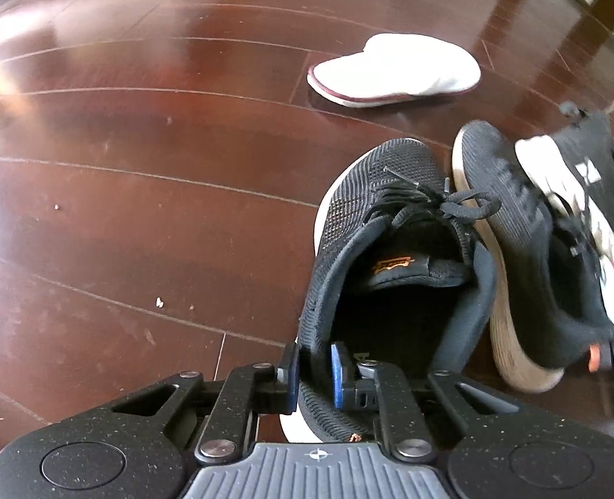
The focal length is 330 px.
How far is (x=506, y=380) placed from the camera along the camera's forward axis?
0.739 ft

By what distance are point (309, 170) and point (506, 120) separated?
31.0 centimetres

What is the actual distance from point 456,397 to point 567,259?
0.598 ft

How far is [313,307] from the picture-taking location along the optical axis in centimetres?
14.6

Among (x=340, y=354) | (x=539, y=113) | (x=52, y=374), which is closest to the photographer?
(x=340, y=354)

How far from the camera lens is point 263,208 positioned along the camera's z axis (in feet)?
0.924

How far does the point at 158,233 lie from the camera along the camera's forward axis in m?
0.262

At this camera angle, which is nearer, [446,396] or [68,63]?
[446,396]

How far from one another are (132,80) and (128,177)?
0.161 meters

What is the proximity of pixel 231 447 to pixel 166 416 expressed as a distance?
0.86 inches

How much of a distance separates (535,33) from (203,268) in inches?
38.92

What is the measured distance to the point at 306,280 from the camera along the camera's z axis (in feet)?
0.855

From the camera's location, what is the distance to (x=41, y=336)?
0.701 feet

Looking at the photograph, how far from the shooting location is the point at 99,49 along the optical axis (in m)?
0.369

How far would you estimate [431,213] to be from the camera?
6.36 inches

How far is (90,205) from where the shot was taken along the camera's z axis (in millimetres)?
267

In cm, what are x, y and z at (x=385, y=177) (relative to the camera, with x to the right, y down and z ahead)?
(4.1, -3.9, 17.4)

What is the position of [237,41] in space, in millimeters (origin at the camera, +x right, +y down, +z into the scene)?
(-95, -281, 382)

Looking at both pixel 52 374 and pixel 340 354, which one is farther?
pixel 52 374

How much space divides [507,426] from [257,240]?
0.231 meters

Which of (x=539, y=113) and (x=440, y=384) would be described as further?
(x=539, y=113)

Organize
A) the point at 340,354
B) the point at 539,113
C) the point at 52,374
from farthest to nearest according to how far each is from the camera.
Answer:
the point at 539,113 > the point at 52,374 > the point at 340,354

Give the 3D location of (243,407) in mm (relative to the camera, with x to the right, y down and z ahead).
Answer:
(-17, 40, 78)
